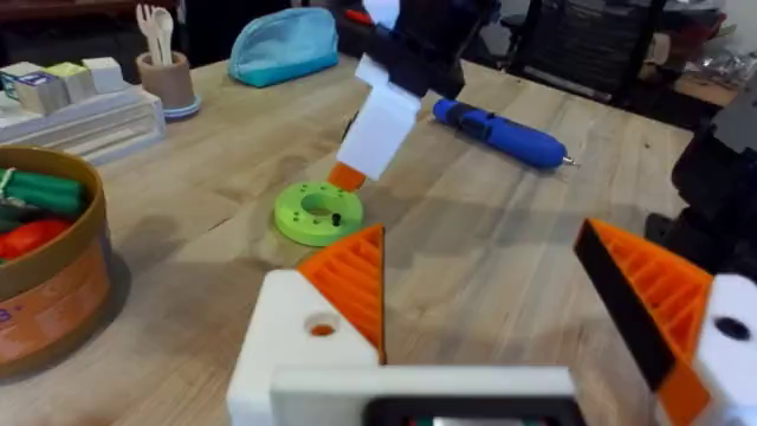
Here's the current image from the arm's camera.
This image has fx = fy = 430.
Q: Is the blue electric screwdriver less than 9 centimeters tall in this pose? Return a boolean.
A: True
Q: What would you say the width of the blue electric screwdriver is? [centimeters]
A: 4.2 centimeters.
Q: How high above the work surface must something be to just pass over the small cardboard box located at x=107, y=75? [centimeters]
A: 8.1 centimeters.
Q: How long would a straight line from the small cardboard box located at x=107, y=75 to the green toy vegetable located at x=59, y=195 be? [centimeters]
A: 24.4 centimeters.
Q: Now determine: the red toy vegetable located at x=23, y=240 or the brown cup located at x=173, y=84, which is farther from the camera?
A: The brown cup.
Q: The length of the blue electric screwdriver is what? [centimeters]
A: 21.9 centimeters.
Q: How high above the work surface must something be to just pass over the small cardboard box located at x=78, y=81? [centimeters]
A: 8.1 centimeters.
